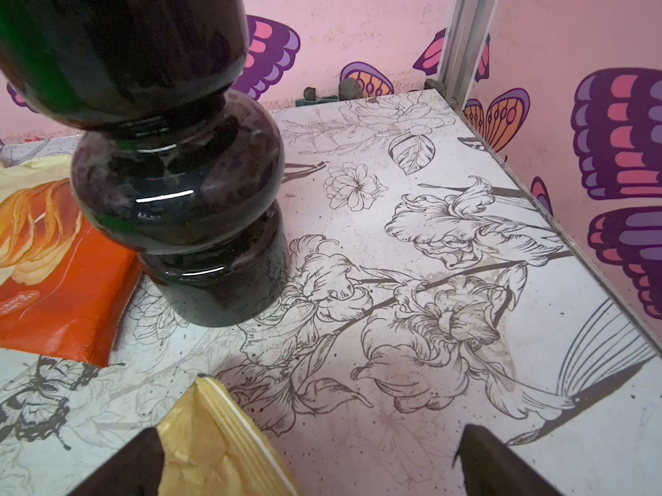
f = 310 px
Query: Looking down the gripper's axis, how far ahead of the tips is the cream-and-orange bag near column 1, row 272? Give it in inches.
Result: 5.3 in from the fingertips.
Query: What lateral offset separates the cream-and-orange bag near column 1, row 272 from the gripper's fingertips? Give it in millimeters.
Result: Something like 228 mm to the left.
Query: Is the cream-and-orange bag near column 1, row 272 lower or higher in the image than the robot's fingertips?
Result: The cream-and-orange bag near column 1, row 272 is higher in the image.
